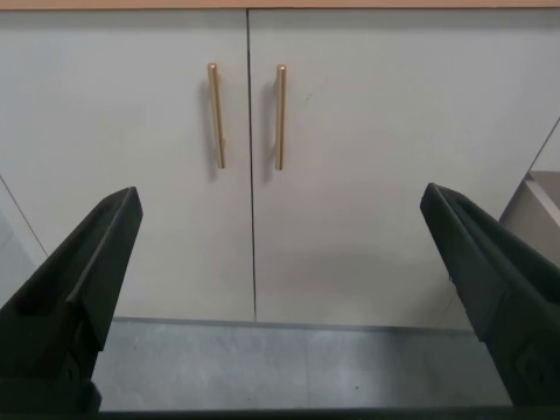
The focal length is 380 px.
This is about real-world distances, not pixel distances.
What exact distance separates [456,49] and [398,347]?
27.92 inches

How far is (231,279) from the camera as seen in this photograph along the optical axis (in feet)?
2.423

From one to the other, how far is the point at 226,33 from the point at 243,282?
0.472m

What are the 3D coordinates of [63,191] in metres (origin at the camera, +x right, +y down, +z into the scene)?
(-0.350, -0.029, 0.587)

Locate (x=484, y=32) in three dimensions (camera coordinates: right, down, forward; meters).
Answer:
(0.225, -0.196, 0.431)

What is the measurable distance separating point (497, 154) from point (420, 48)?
207 millimetres

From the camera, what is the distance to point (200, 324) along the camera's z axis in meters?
0.938

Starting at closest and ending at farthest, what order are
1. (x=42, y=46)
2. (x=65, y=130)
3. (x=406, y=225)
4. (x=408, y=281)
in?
1. (x=42, y=46)
2. (x=65, y=130)
3. (x=406, y=225)
4. (x=408, y=281)

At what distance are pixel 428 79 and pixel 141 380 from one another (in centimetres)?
82.5

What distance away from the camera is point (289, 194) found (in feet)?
1.941

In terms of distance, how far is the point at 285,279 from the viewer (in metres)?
0.740

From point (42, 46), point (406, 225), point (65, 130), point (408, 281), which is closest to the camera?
point (42, 46)

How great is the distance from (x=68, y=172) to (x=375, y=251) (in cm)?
52.6

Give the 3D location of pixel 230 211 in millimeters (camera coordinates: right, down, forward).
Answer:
(-82, 3, 616)

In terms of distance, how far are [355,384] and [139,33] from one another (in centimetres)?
80.7

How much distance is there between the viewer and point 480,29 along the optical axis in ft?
1.409

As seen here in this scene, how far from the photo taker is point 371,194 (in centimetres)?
59.4

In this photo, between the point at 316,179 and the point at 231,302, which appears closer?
the point at 316,179

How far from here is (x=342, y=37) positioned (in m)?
0.432

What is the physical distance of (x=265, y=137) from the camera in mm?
520

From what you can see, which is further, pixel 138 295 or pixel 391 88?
pixel 138 295

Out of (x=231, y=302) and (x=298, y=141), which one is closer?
(x=298, y=141)

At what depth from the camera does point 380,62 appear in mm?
453
